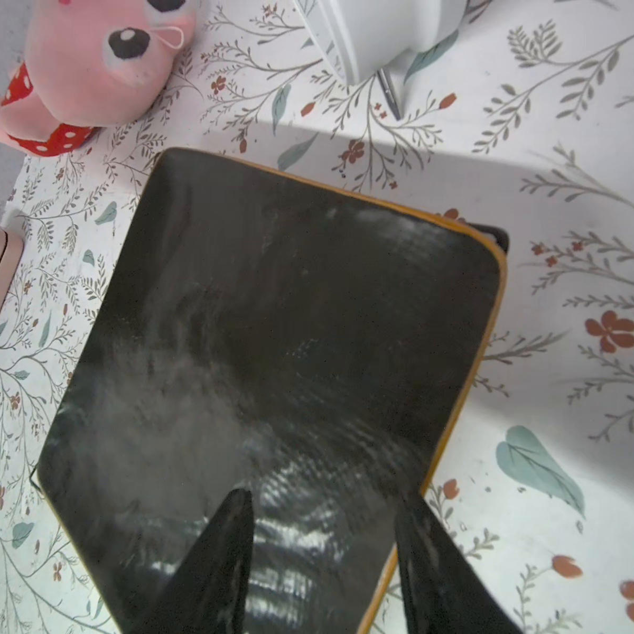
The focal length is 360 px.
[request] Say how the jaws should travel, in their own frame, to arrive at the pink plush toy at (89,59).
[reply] left by 15.9 centimetres / up by 12.1 centimetres / forward by 23.1 centimetres
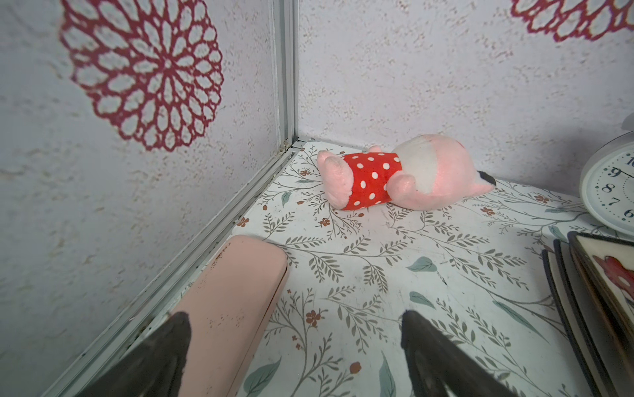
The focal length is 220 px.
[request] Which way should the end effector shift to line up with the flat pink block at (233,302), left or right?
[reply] left
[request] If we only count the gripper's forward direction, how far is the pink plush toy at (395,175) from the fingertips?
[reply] 17.7 centimetres
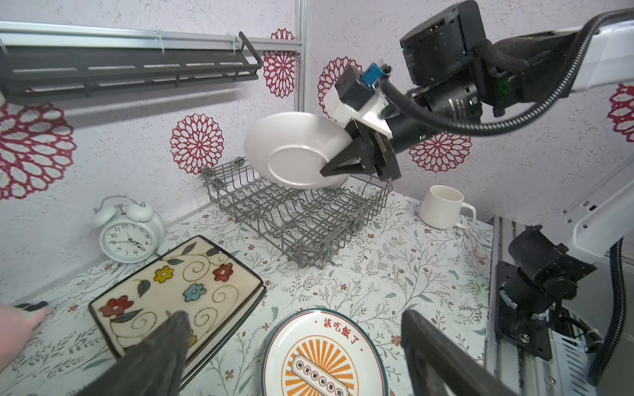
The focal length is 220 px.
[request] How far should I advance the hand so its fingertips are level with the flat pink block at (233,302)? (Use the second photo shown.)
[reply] 6.7 centimetres
